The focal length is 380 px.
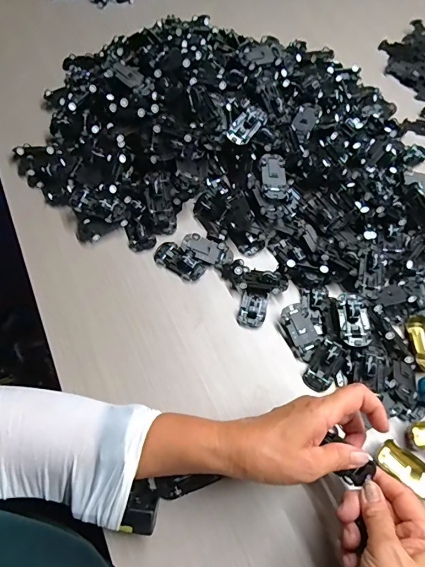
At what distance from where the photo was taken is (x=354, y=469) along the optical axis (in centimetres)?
31.8

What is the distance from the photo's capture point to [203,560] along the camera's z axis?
1.091 feet

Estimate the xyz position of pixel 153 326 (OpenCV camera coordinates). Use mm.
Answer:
(-67, 49, 434)

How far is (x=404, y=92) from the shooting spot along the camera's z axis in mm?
650

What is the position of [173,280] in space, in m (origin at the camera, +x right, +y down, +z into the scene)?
(-0.047, -0.003, 0.463)

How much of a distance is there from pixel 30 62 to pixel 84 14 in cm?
18.0

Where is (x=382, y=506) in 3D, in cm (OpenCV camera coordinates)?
(13.7, 18.0, 29.7)

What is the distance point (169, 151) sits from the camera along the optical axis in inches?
19.45

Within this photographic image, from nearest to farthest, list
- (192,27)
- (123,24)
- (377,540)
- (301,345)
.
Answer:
(377,540), (301,345), (192,27), (123,24)

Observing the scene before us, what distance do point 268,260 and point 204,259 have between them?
83 millimetres

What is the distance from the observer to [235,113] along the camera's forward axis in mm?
509

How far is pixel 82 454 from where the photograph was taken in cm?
30.7

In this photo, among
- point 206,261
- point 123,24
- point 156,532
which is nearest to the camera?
point 156,532

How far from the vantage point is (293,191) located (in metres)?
0.49

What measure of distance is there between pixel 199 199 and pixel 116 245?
0.12 metres

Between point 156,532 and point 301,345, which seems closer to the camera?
point 156,532

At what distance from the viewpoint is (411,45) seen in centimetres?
70.1

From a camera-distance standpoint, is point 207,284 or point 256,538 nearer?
point 256,538

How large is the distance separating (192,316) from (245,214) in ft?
0.46

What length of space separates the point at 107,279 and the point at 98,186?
127mm

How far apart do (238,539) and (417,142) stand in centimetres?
59.5

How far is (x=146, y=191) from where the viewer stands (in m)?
0.49

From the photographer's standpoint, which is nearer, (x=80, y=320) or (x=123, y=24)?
(x=80, y=320)
